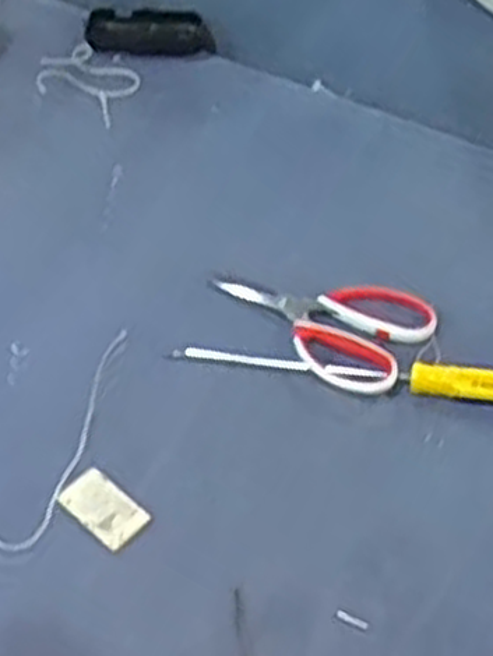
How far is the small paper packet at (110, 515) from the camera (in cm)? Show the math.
Edge pixels: (72, 481), (135, 537)
Physical span across the view ≈ 5.8 cm
Span in the image = √((135 - 72)² + (537 - 481)²) = 84 px
Focal length ≈ 1030 px
Depth = focal length × physical span / span in the image = 1030 × 5.8 / 84 = 71.1 cm
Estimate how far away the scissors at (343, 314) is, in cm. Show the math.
Edge pixels: (215, 287), (429, 303)
Physical span across the view ≈ 16.8 cm
Span in the image = √((429 - 215)² + (303 - 287)²) = 215 px
Depth = focal length × physical span / span in the image = 1030 × 16.8 / 215 = 80.5 cm
